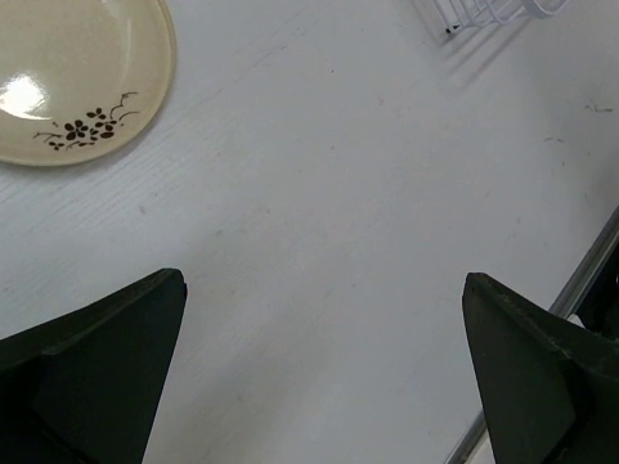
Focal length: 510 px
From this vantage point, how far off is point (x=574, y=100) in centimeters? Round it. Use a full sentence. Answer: The depth of point (x=574, y=100) is 56 centimeters.
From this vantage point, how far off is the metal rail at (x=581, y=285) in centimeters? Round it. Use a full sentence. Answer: The depth of the metal rail at (x=581, y=285) is 56 centimeters.
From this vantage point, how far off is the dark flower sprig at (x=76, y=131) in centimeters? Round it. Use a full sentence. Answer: The depth of the dark flower sprig at (x=76, y=131) is 32 centimeters.
